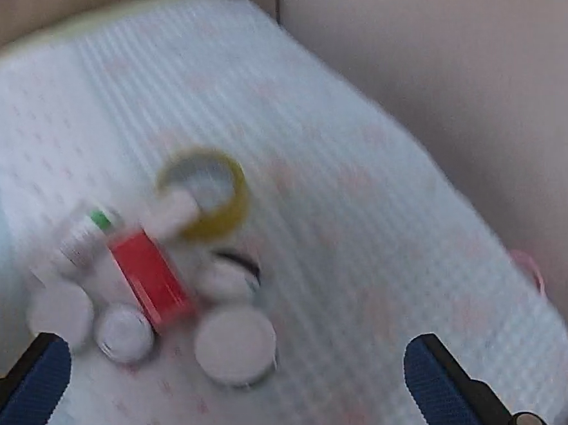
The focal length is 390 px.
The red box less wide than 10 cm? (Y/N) Y
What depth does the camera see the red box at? Looks like 35.8 cm.
